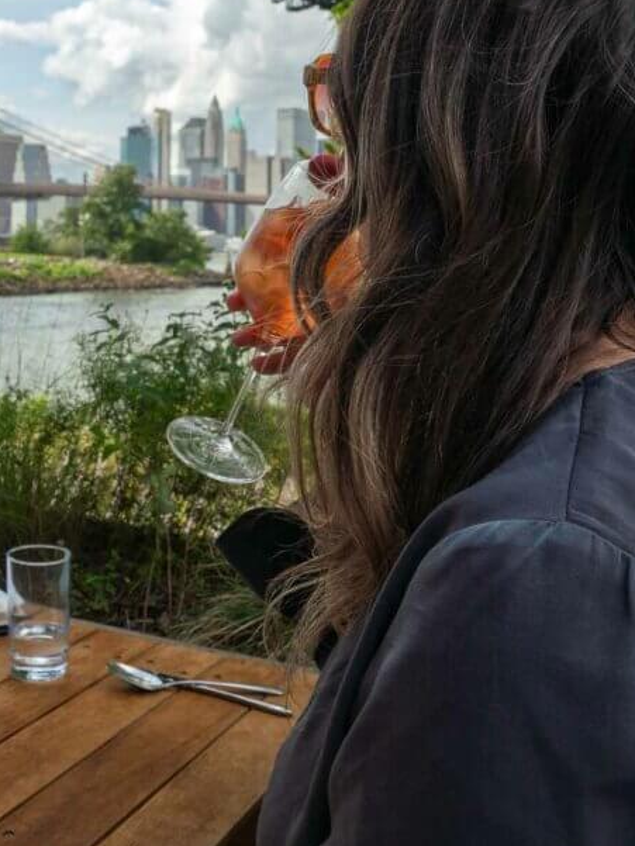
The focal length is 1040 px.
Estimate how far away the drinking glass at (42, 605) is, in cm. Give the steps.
Opposite edges: (38, 544), (38, 682)
Real size across the view ≈ 19.9 cm
Size in pixels = 682 - 544 = 138 px
Distance = focal length · real size / size in pixels = 1040 · 19.9 / 138 = 150.0 cm
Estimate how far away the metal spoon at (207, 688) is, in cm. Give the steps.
Opposite edges: (111, 673), (289, 704)
Real size across the view ≈ 26.2 cm
Size in pixels = √((289 - 111)² + (704 - 673)²) = 181 px
Distance = focal length · real size / size in pixels = 1040 · 26.2 / 181 = 150.5 cm
